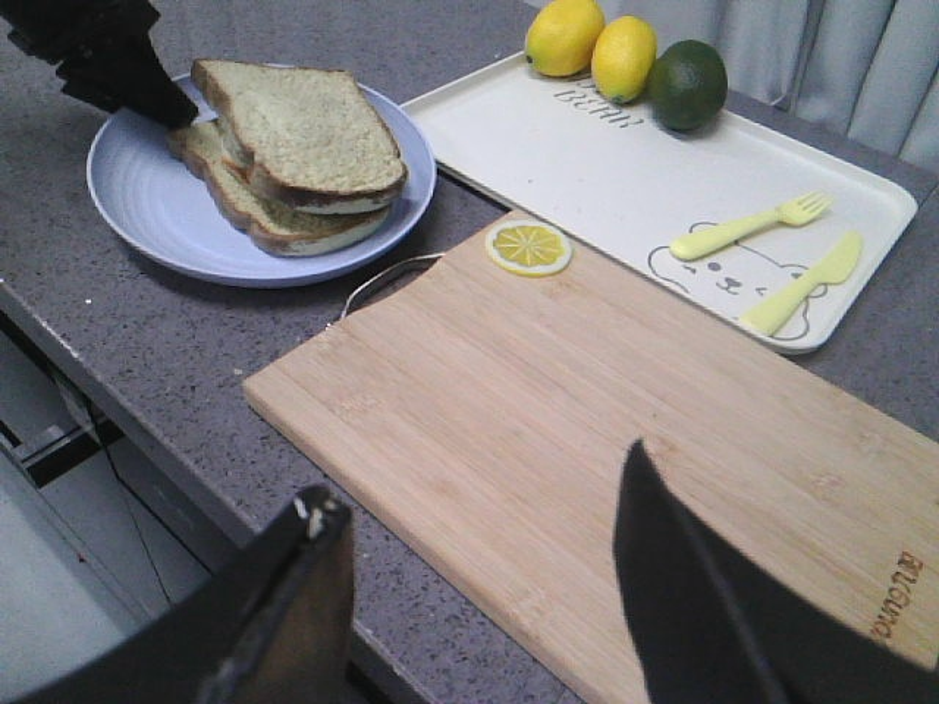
If a pan meant to centre the sandwich went the wrong way, which edge of the view would the sandwich drift toward, left or right? Left
Holding the gripper still, which way must the sandwich be shifted, right or left as the camera sees it, to end up at the gripper? Right
